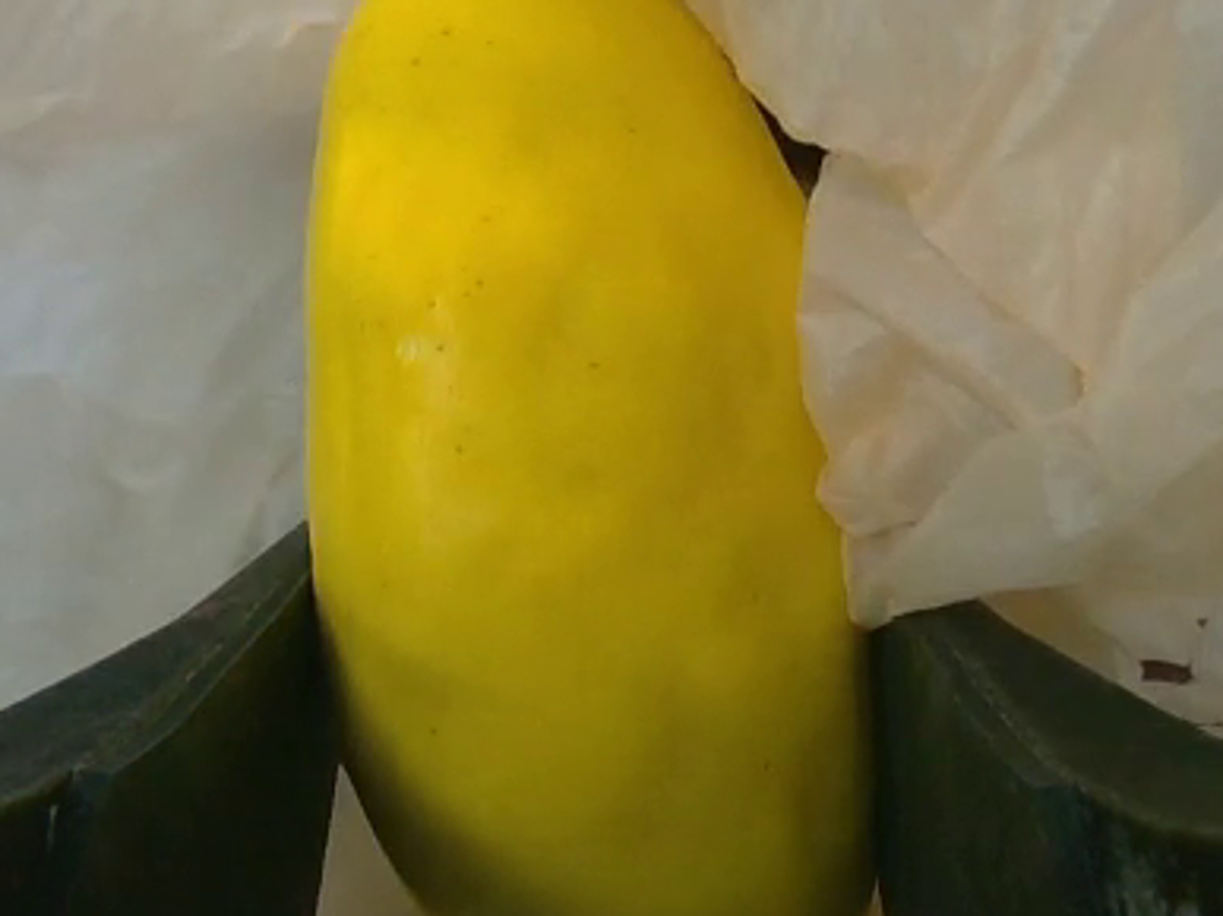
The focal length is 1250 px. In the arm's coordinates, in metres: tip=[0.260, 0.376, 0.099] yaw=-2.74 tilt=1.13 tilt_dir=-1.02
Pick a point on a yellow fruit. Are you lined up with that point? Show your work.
Yellow fruit: at (576, 481)
Going straight down, the gripper lands at: (609, 556)
Offset right in the image ~ 0.012 m, after correcting for the viewing angle (in raw pixels, the point is left of the landing spot)
Offset up in the image ~ 0.003 m
Image right, in the arm's axes = (cos(yaw), sin(yaw)) = (cos(-2.74), sin(-2.74)) = (-0.920, -0.391)
Image up, in the arm's axes = (-sin(yaw), cos(yaw)) = (0.391, -0.920)
Move = offset right * image right + offset up * image up = 0.012 * (-0.920, -0.391) + 0.003 * (0.391, -0.920) = (-0.010, -0.007) m
Target = tip + move = (0.260, 0.376) + (-0.010, -0.007) = (0.250, 0.369) m
Distance to move = sqrt((-0.010)**2 + (-0.007)**2) = 0.012 m
Lined up (within 0.02 m)? 0.012 < 0.02, so yes
